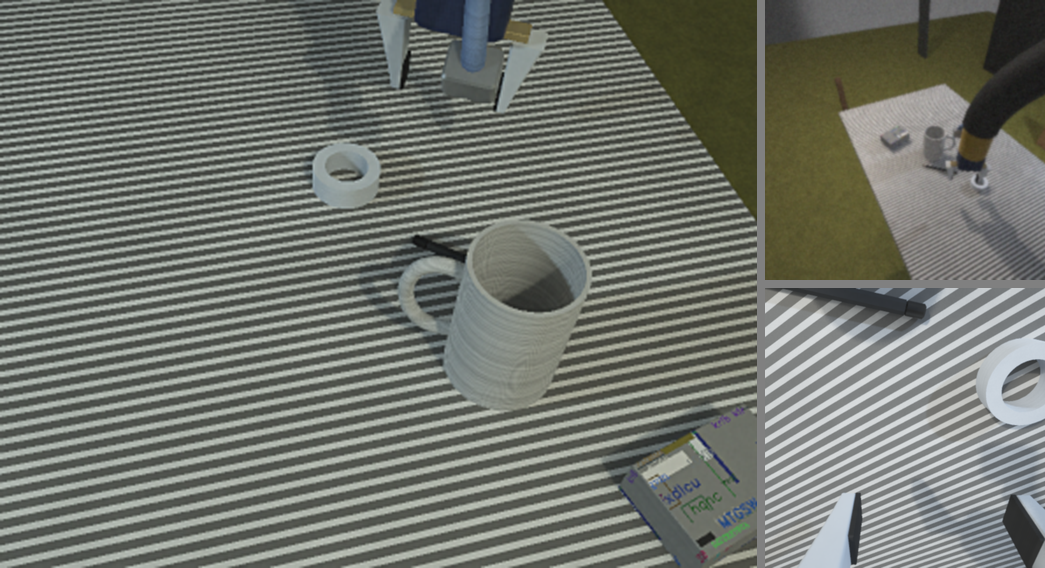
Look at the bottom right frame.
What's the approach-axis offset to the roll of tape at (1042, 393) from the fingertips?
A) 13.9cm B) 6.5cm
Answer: B)
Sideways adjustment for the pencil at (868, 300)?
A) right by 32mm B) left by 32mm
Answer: B)
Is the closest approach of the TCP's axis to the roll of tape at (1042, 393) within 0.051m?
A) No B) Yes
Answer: A)
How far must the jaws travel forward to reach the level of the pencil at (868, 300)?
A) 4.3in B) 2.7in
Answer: B)
